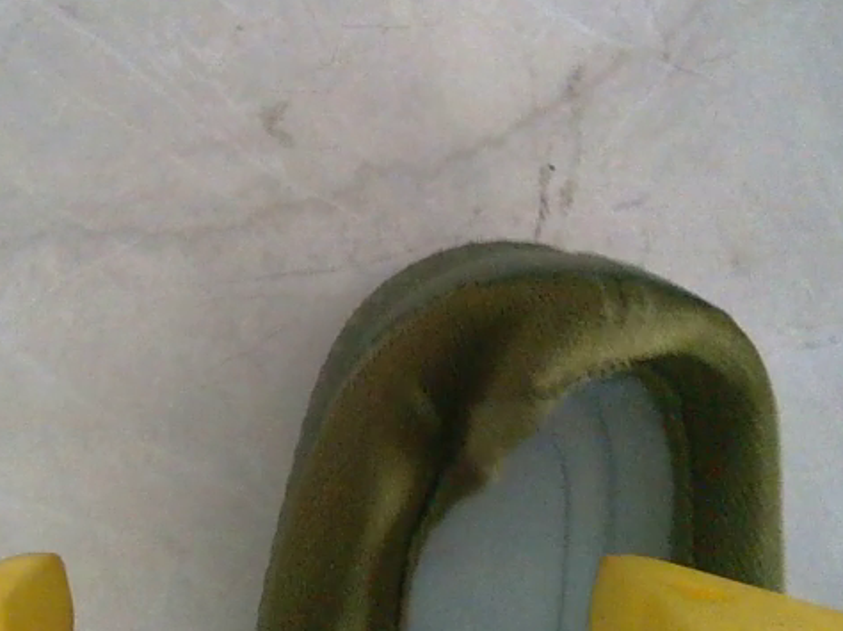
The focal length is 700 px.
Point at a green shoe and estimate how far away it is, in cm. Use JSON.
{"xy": [555, 377], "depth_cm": 8.9}
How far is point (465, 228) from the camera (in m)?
0.142
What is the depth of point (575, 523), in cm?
12.0
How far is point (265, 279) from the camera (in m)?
0.137
